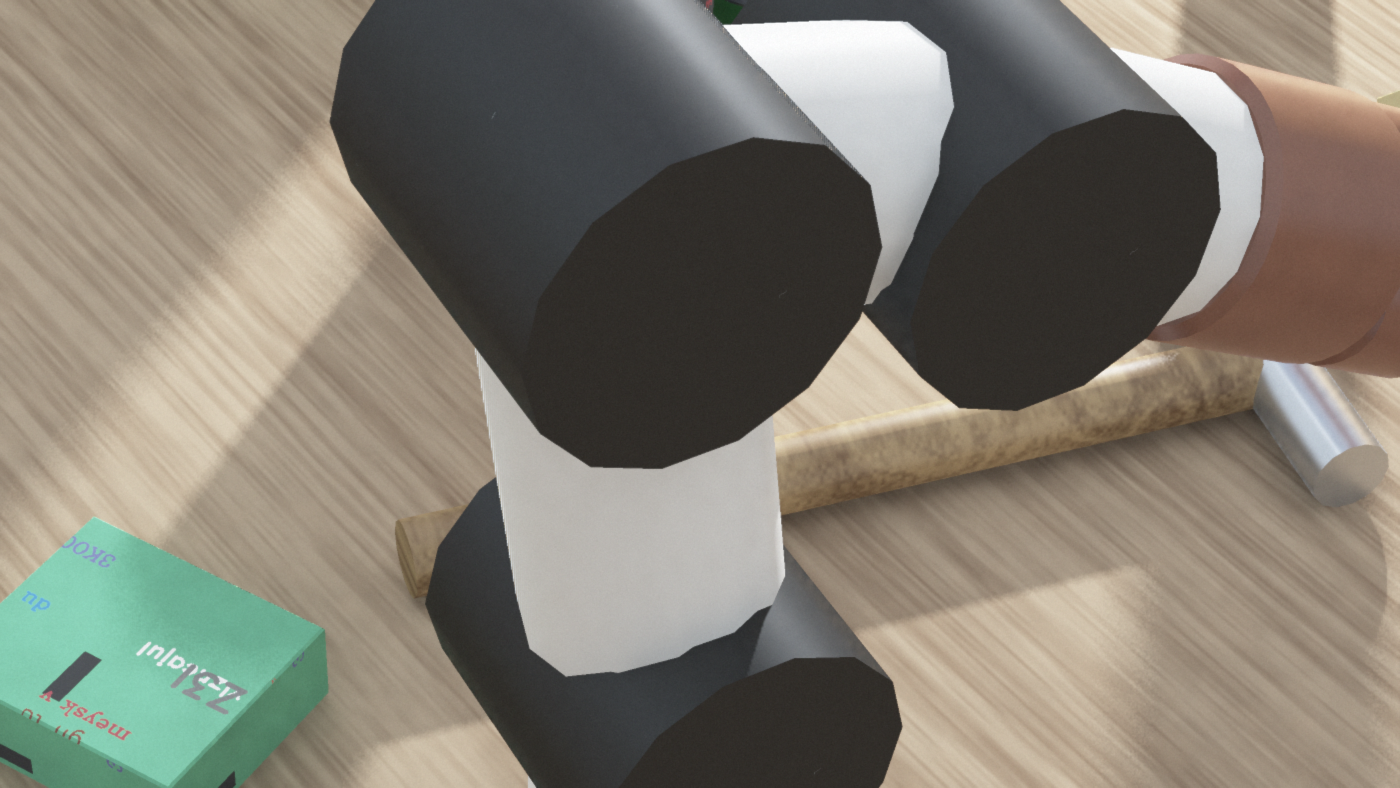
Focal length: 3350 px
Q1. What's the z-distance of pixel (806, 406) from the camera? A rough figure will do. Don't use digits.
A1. forty-four inches

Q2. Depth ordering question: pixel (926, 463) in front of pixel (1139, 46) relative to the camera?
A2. yes

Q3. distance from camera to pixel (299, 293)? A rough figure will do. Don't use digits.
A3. forty-five inches

